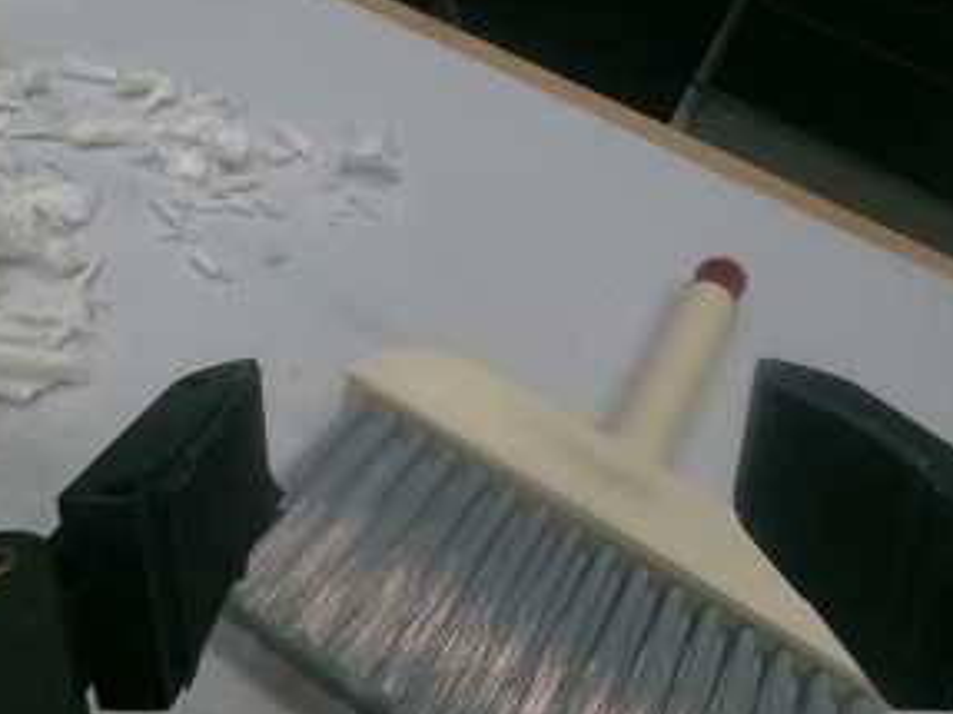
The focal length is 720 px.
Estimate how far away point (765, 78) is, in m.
1.467
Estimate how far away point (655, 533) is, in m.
0.197
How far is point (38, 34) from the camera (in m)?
0.341
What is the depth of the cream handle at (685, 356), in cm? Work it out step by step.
Physical size ≈ 2.2 cm
Opposite edges: (656, 342), (710, 369)
Apparent size = sqrt((710 - 656)^2 + (369 - 342)^2) = 60 px
Distance from the camera = focal length * physical size / apparent size = 720 * 2.2 / 60 = 26.4 cm
